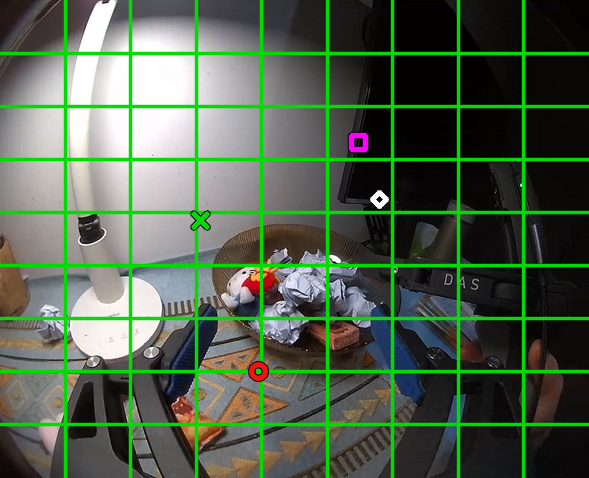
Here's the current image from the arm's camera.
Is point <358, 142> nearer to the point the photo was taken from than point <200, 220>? Yes.
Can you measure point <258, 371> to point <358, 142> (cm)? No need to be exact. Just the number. 32
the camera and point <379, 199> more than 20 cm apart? Yes.
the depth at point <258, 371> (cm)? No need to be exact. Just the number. 24
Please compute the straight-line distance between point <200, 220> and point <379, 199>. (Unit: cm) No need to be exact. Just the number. 30
